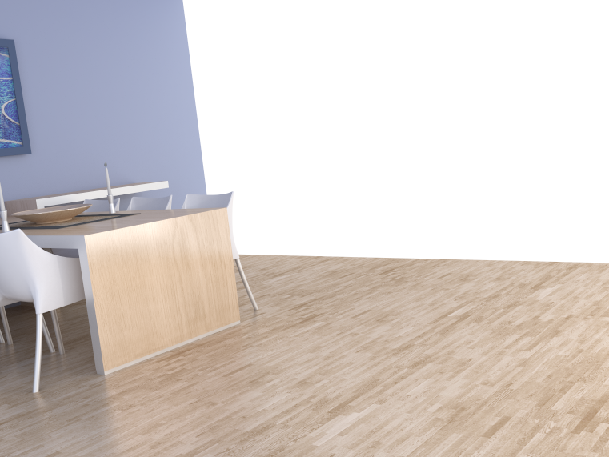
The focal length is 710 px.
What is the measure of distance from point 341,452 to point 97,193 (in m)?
3.95

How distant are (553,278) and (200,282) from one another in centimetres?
231

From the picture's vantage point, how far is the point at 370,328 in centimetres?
393

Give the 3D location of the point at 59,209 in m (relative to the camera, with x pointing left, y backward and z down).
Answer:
(1.64, -4.76, -0.13)

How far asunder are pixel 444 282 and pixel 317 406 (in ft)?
7.33

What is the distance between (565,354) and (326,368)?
1.08 meters

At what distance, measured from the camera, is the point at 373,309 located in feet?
14.3

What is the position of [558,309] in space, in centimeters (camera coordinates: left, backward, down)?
(-141, -391, 45)

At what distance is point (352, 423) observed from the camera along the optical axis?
2655 millimetres

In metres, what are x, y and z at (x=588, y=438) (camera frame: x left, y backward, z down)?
(-0.93, -2.33, 0.69)

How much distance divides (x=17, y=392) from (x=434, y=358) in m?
2.02

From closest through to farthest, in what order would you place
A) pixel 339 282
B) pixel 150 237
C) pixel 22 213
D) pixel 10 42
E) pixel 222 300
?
pixel 150 237
pixel 222 300
pixel 22 213
pixel 339 282
pixel 10 42

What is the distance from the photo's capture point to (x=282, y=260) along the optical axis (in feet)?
21.4

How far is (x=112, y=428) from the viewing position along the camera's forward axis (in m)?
2.86

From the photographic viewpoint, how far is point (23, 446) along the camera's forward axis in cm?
277

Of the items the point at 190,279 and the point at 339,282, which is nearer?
the point at 190,279

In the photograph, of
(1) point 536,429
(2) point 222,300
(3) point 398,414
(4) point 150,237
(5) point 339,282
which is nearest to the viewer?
(1) point 536,429

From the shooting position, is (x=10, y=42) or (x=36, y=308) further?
(x=10, y=42)

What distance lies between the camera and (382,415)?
270cm

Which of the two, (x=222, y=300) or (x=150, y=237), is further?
(x=222, y=300)

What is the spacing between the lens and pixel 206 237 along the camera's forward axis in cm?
414

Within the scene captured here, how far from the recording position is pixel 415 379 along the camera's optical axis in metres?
3.05

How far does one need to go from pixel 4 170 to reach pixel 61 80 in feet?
3.10
